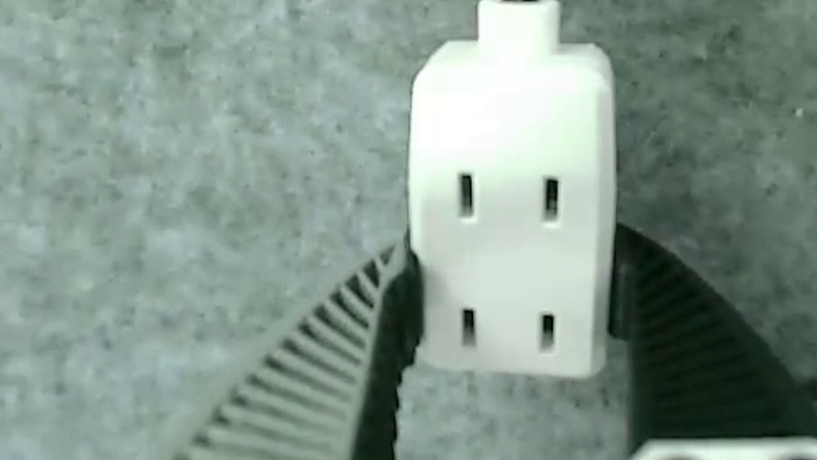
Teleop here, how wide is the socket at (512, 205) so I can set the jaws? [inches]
About 1.2 in across.
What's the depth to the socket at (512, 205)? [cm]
The depth is 11.0 cm.
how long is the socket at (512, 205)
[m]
Estimated 0.056 m.
